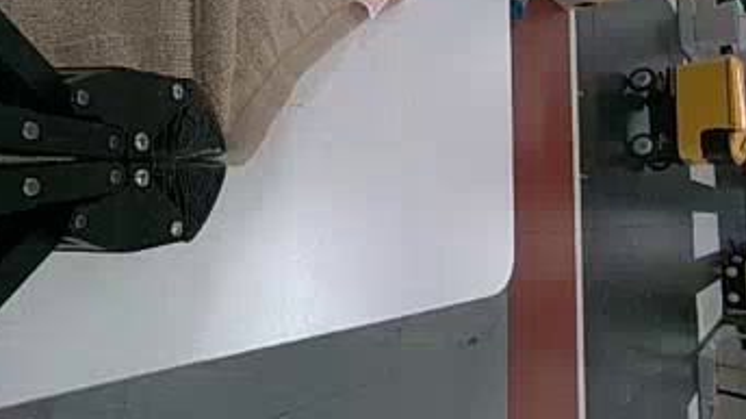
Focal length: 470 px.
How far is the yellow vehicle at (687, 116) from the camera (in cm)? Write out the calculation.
Actual size ≈ 71.0 cm
Edges: (684, 66), (690, 161)
Apparent size = √((690 - 684)² + (161 - 66)²) = 95 px
Distance = focal length × actual size / apparent size = 470 × 71.0 / 95 = 351.3 cm
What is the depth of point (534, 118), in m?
2.460
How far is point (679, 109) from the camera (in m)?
3.463
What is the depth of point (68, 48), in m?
0.191
